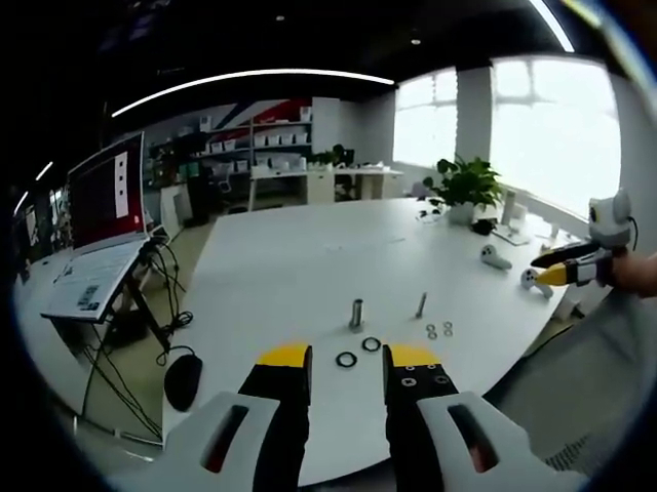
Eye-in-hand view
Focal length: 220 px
Estimate how far from the lens pixel x=320, y=158 is.
Answer: 3.34 m
How far does the camera sit from the white table at x=308, y=256?
Answer: 0.65 m
So how far away from us is pixel x=298, y=101 in this picture?
Answer: 4.58 m
At what distance from the camera does the thinner stud at x=421, y=304 appear?
Answer: 0.41 m
Which one is more in the foreground, pixel x=373, y=137 or the thick threaded stud at x=356, y=313?
Answer: The thick threaded stud at x=356, y=313
